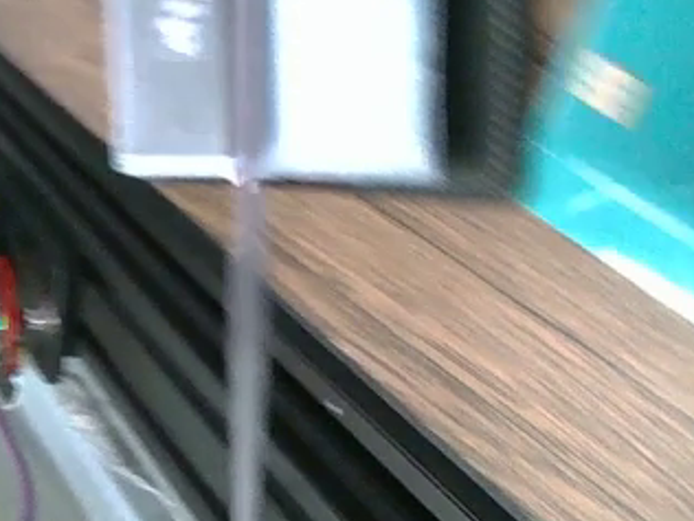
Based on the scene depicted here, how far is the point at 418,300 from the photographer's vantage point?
20.5 centimetres

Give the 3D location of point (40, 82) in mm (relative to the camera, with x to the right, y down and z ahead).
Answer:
(-133, -78, 363)

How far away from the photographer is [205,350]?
28.6 centimetres

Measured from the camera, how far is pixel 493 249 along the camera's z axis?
18.7 centimetres

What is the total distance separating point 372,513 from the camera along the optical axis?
235 millimetres

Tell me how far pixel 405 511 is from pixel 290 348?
0.185 ft

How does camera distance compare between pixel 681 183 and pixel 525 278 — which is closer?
pixel 681 183

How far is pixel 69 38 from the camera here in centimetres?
33.5

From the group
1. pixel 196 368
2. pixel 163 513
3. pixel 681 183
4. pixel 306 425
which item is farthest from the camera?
pixel 163 513

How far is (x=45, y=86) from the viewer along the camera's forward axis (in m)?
0.361

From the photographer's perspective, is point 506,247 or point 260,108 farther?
point 260,108

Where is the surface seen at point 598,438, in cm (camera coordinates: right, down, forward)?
(4.8, 3.5, 17.2)

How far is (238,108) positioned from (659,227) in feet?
0.370

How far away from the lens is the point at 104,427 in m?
0.346

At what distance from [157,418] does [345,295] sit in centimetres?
12.8

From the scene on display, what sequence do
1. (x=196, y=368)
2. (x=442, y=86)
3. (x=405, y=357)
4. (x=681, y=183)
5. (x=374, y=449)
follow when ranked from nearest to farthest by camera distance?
(x=681, y=183) → (x=442, y=86) → (x=405, y=357) → (x=374, y=449) → (x=196, y=368)

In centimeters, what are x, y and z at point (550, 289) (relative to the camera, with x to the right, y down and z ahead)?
(4.0, 0.6, 17.7)

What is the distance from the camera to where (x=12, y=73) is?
1.288 ft

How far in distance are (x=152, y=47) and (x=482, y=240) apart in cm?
11.5

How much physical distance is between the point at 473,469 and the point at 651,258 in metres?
0.066

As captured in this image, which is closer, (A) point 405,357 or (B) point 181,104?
(A) point 405,357

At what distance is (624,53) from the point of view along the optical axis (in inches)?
6.25

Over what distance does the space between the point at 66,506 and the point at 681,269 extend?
1.080 ft
